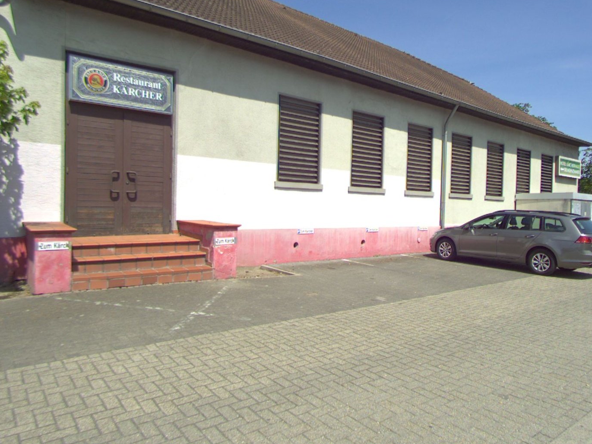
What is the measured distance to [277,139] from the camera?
33.7ft

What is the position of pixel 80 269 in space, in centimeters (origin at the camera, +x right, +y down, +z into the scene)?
(-325, 69, 670)

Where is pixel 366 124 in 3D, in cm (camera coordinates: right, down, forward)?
(205, -270, 1219)

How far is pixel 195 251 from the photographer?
7.88 m

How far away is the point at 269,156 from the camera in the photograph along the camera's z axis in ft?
33.4

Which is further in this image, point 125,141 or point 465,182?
point 465,182

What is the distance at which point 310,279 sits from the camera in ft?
26.9

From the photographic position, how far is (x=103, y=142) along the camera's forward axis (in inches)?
319

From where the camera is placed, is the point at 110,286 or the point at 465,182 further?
the point at 465,182

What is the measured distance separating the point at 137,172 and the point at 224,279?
2.71 m

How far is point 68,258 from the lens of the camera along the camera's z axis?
6306 millimetres

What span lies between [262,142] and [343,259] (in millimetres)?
3557

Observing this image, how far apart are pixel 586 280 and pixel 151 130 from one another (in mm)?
9648

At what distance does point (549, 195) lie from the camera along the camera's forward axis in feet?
53.9

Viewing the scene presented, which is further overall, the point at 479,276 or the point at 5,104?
the point at 479,276

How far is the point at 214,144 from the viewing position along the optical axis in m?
9.34

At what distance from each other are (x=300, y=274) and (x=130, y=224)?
342cm

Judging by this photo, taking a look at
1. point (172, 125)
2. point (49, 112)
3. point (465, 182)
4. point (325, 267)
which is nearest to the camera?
point (49, 112)

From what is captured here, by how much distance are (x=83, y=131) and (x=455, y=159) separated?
11.8 m

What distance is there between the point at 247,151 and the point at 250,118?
0.74 metres

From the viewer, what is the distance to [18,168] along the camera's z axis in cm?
731

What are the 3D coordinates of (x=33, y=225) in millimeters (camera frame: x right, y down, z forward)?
(-3857, 42, 6528)

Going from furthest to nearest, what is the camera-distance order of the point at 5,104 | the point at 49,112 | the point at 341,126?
the point at 341,126, the point at 49,112, the point at 5,104
